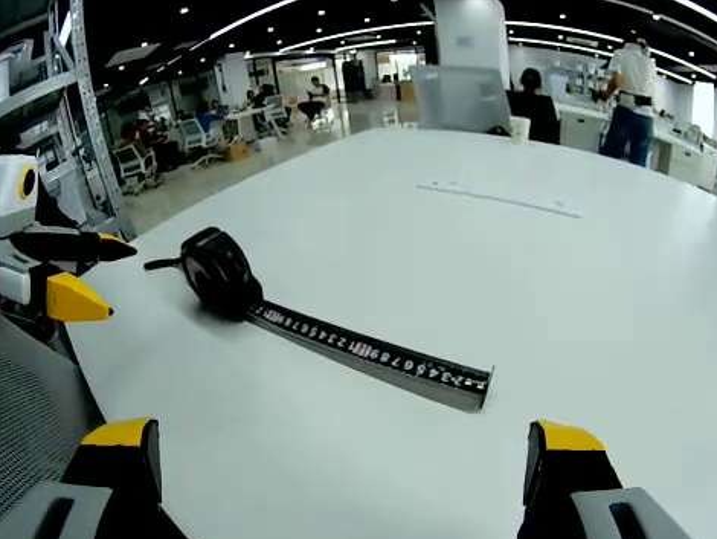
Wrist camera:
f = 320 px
### What's the depth of the blade at column 371, row 355 in this frame? Report lengths in m.
around 0.25 m

### Any idea how far pixel column 334, row 425 is from the blade at column 371, row 355? Report lengths in m.
around 0.06 m

### Please report the distance between the lens and pixel column 235, row 89. Report lengths in m.
around 4.76 m

### Estimate the real-world distance between pixel column 376, row 402 and pixel column 514, row 66. Report lengths in m.
around 6.54 m

### How far is pixel column 302, row 92 from where the picture was taken? Report lengths in m.
around 4.92 m

### Which has the larger depth value, pixel column 334, row 425 or pixel column 514, row 66?
pixel column 514, row 66

### Find the distance between pixel column 617, row 220 and the camera. Report lengths in m.
around 0.41 m

